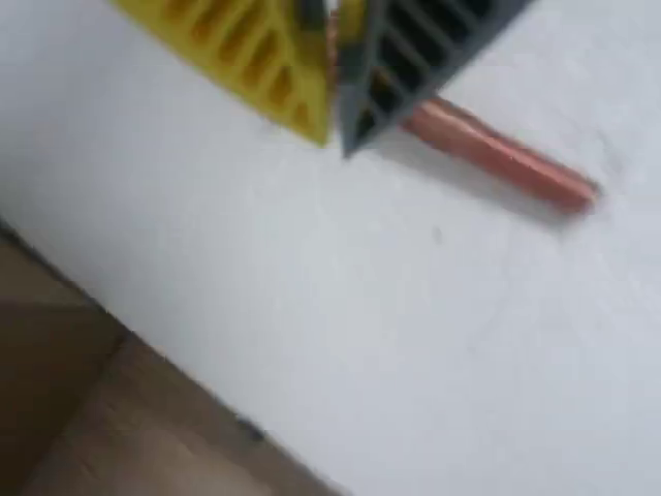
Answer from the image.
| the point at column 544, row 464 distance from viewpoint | 215 mm |
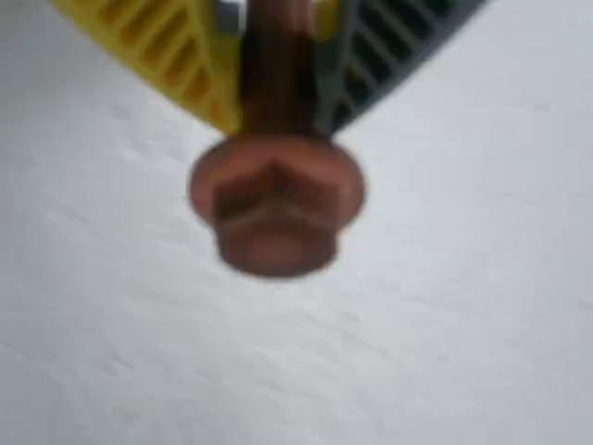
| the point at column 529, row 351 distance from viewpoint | 255 mm |
